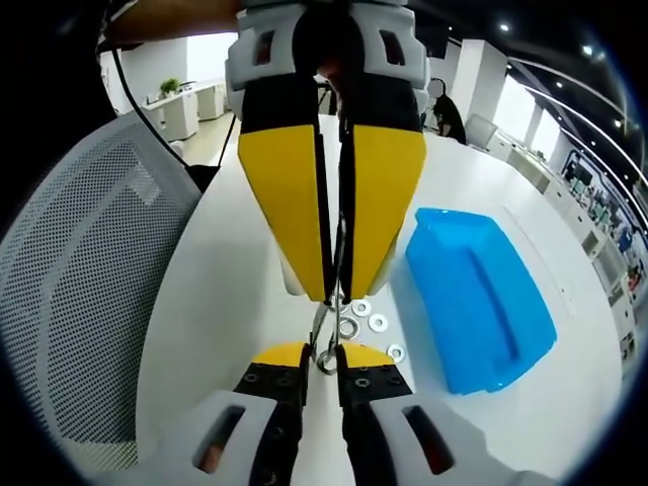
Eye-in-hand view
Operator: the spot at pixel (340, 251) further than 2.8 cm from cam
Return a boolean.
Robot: true
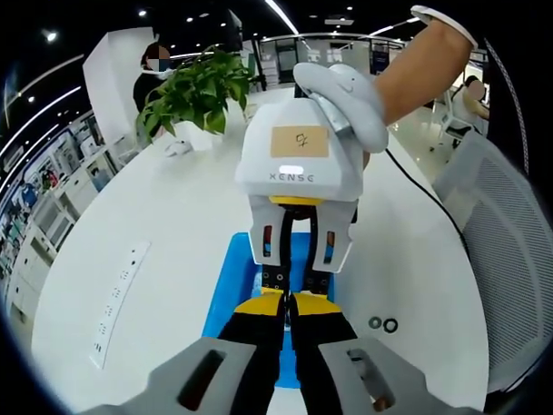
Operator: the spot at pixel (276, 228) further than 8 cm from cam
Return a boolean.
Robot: true
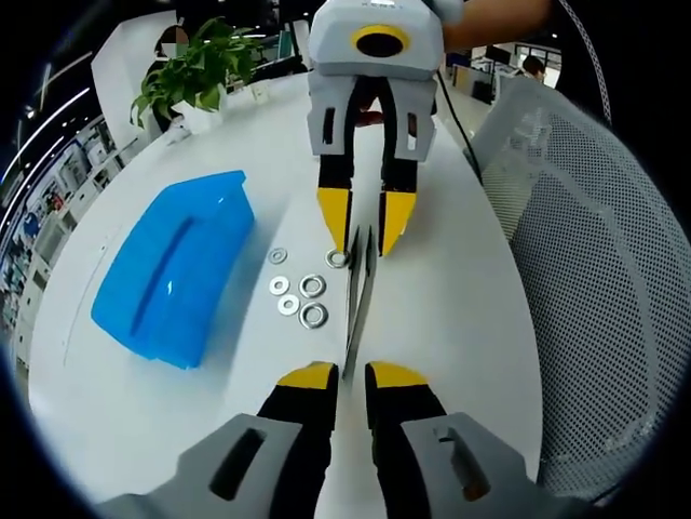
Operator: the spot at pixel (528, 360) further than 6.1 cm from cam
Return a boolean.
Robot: true
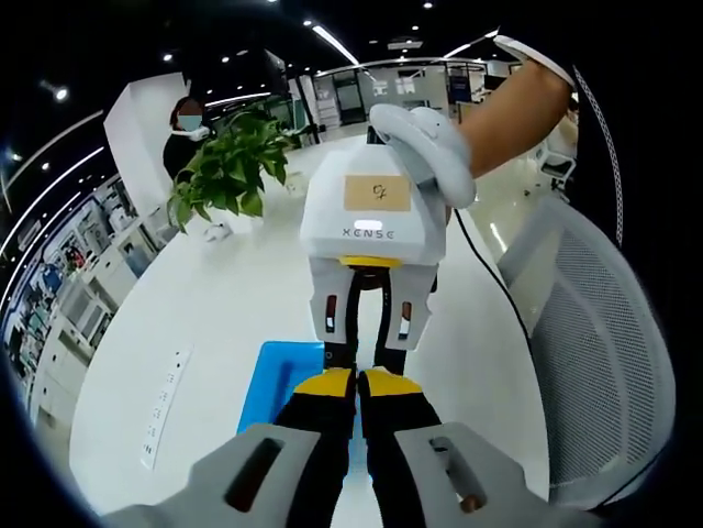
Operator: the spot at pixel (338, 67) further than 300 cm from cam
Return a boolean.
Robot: true
